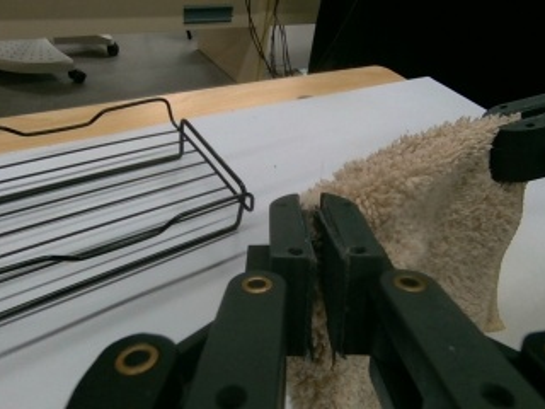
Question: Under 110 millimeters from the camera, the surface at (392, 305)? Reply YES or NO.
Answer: YES

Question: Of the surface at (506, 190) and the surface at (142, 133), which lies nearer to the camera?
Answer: surface at (506, 190)

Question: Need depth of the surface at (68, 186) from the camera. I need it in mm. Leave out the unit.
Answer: 308

